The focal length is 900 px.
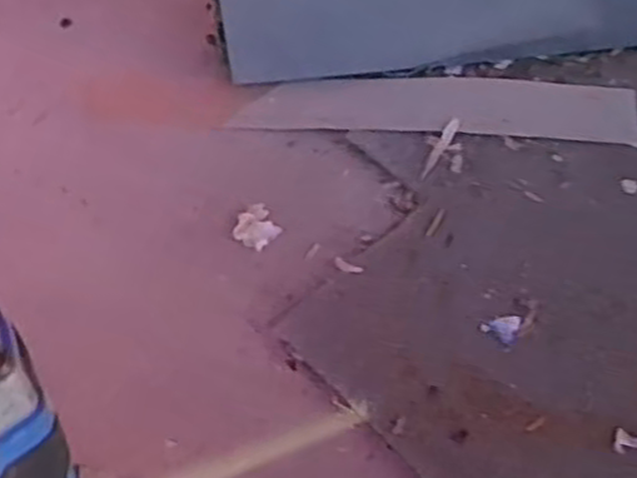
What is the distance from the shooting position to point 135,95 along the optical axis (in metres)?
0.96

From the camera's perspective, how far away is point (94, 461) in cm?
73.6

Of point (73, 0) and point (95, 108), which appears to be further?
point (73, 0)

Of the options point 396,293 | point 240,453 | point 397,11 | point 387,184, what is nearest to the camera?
point 240,453

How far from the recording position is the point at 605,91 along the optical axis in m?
0.94

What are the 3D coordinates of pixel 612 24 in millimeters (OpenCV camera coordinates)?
(310, -226, 963)

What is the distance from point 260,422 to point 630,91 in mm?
509

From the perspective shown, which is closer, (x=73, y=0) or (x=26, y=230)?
(x=26, y=230)

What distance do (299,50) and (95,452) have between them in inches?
19.10

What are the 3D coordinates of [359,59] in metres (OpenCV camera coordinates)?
(0.044, -0.193, 0.971)

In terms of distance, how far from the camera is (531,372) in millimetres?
733

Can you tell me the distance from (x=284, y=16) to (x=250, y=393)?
475mm

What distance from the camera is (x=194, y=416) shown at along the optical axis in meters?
0.74

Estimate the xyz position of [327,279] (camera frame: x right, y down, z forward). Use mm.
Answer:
(8, 37, 812)

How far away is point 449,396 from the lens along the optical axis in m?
0.72

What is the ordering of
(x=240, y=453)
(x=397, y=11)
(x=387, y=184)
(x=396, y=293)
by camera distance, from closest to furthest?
(x=240, y=453), (x=396, y=293), (x=387, y=184), (x=397, y=11)

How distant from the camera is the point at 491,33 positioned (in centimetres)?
97.7

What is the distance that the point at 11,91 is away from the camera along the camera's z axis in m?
0.99

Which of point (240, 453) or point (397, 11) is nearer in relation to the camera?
point (240, 453)

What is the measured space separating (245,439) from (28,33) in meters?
0.59

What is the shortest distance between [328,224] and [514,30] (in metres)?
0.32

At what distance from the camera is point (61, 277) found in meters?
0.84

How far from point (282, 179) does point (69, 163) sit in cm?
21.8
